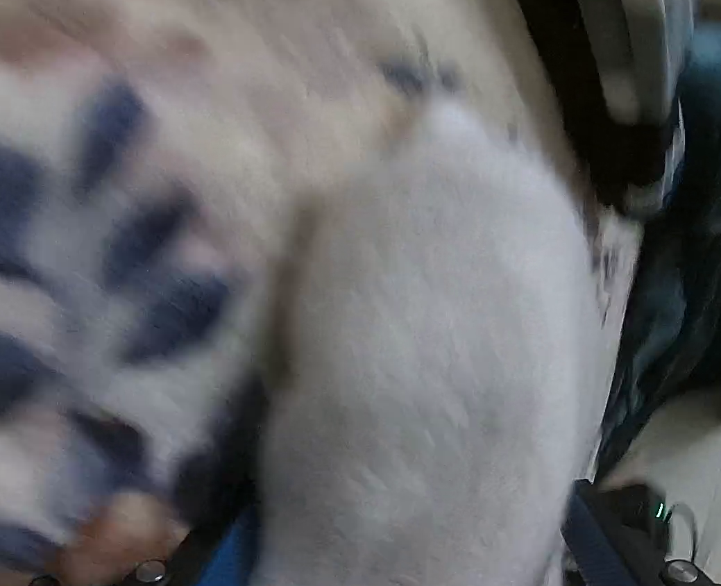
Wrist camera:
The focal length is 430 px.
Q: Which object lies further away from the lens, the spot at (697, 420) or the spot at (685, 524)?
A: spot at (697, 420)
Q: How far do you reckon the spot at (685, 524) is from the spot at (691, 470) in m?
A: 0.144
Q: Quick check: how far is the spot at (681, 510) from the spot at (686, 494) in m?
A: 0.044
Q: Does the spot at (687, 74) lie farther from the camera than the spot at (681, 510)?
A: no
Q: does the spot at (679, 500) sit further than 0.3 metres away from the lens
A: yes
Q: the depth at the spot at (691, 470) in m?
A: 0.774
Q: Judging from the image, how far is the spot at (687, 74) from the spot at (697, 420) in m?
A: 0.854
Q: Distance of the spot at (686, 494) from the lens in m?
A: 0.752
